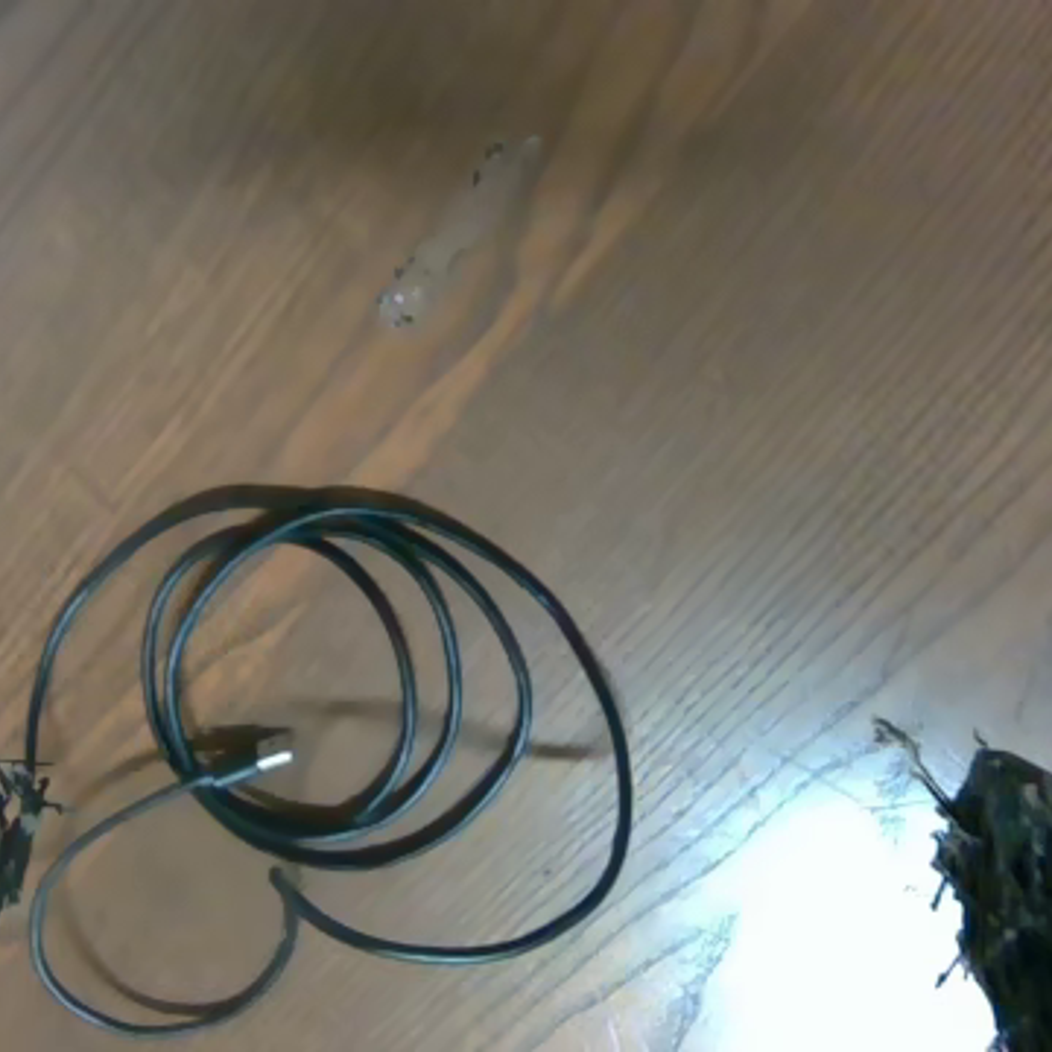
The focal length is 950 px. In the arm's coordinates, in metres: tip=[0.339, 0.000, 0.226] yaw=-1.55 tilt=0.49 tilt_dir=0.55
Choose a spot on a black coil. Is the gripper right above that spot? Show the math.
Black coil: at (317, 521)
Spot straight below the gripper: (638, 620)
Offset right in the picture: about -0.114 m
Offset up in the picture: about 0.033 m
Picture right, in the arm's axes = (cos(yaw), sin(yaw)) = (cos(-1.55), sin(-1.55)) = (0.021, -1.000)
Picture up, in the arm's axes = (-sin(yaw), cos(yaw)) = (1.000, 0.021)
Move = offset right * picture right + offset up * picture up = -0.114 * (0.021, -1.000) + 0.033 * (1.000, 0.021) = (0.031, 0.115) m
New position = tip + move = (0.339, 0.000) + (0.031, 0.115) = (0.370, 0.115) m
Distance to move = sqrt(0.031^2 + 0.115^2) = 0.119 m
Lined up (within 0.02 m)? 0.119 >= 0.02, so no
